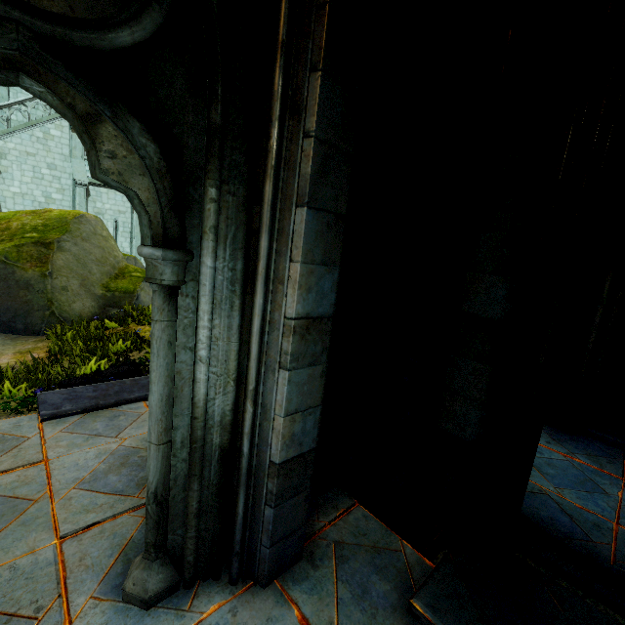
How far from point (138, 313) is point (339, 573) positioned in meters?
8.18

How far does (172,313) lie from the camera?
5.83 feet

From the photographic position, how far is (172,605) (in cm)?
200

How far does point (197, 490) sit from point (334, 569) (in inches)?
49.3

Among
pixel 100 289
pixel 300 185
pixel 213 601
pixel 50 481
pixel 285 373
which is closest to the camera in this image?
pixel 300 185

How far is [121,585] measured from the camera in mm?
2082

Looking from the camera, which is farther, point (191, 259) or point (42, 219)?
point (42, 219)

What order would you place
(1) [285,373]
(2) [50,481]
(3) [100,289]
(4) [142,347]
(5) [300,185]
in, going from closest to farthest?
(5) [300,185]
(1) [285,373]
(2) [50,481]
(4) [142,347]
(3) [100,289]

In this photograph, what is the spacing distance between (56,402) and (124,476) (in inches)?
70.9

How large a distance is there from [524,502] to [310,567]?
100.0 inches

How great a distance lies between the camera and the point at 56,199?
19.3m

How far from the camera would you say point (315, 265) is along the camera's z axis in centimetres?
186

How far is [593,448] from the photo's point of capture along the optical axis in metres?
4.65

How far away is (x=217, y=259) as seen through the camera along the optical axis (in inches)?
70.1

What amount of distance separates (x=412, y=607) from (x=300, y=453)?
1.25 m

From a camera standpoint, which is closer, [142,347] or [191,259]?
[191,259]

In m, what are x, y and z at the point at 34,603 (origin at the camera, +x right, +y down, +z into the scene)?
(-1.71, 1.79, 1.92)

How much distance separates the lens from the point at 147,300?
11.1 metres

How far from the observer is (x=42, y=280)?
8.27 m

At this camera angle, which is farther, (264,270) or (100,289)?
(100,289)

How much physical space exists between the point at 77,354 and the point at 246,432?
534cm

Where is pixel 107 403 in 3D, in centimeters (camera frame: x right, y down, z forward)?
(-270, 121, 413)

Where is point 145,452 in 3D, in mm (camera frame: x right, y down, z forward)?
(-1797, 1504, 3354)
